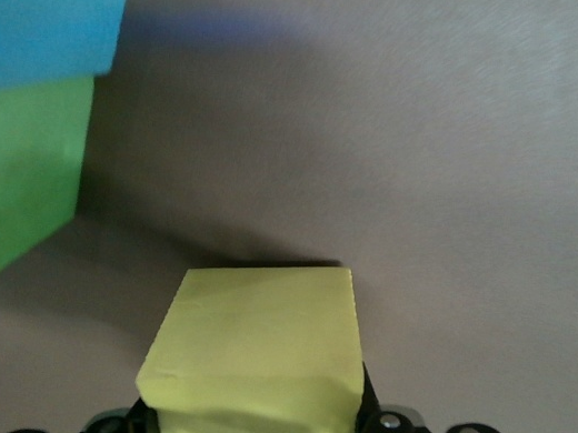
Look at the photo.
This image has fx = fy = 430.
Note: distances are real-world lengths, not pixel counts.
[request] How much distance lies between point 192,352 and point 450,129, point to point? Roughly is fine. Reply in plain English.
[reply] Approximately 11cm.
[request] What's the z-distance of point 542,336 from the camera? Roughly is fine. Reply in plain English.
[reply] Its depth is about 18cm.
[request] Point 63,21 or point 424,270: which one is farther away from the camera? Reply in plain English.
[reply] Point 424,270 is deeper.
